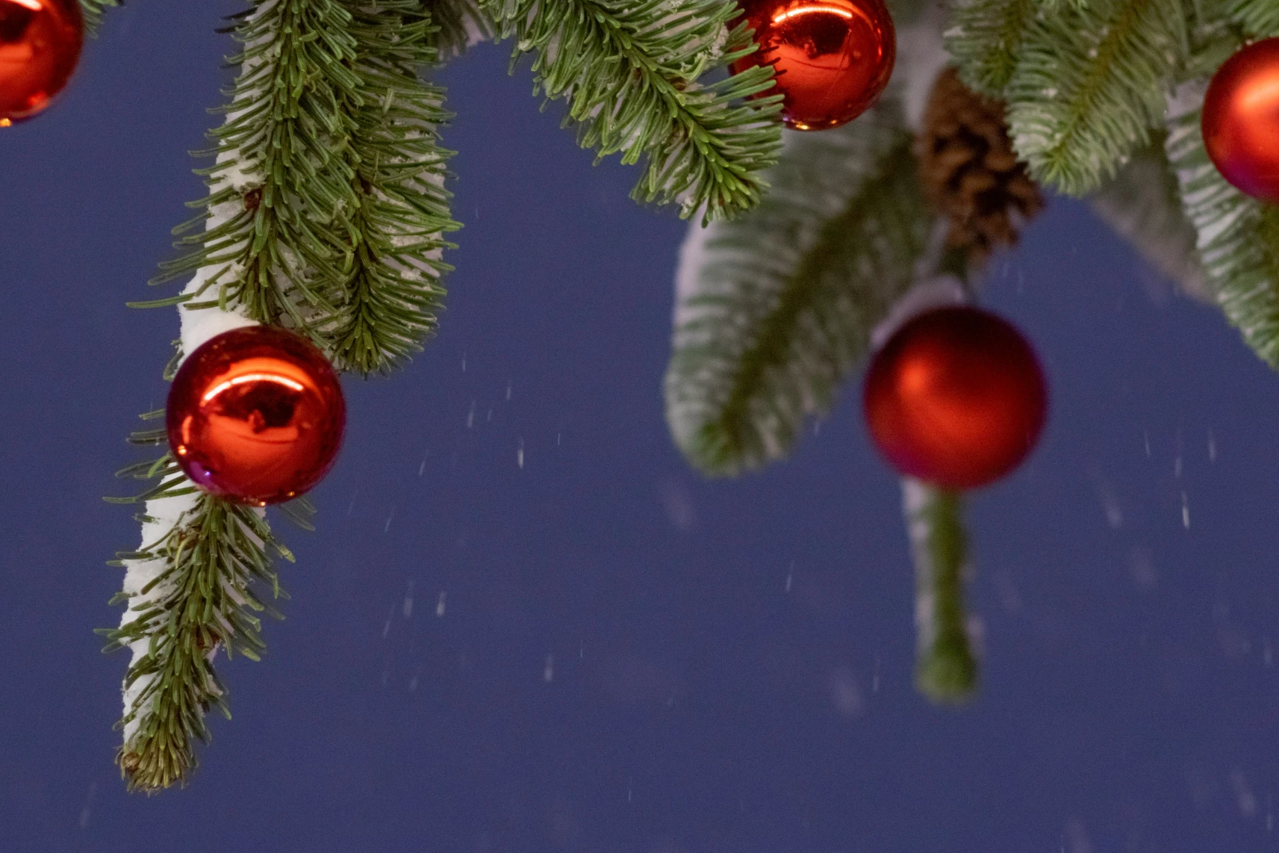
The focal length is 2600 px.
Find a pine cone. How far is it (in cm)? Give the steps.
Location: (972, 169)
Edge pixels: (941, 72), (999, 249)
Size in pixels = sqrt((999 - 941)**2 + (249 - 72)**2) = 186 px
True size ~ 5.8 cm
Distance from the camera = focal length * true size / size in pixels = 2600 * 5.8 / 186 = 81.1 cm
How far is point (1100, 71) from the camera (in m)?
0.69
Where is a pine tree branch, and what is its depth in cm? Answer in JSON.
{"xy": [289, 114], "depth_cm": 60.4}
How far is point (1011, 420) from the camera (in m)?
0.87
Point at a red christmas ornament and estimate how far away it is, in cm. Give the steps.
Location: (956, 397)
Edge pixels: (867, 426), (1042, 371)
Size in pixels = sqrt((1042 - 867)**2 + (426 - 371)**2) = 183 px
True size ~ 6.1 cm
Distance from the camera = focal length * true size / size in pixels = 2600 * 6.1 / 183 = 86.7 cm
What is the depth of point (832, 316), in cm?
84.2
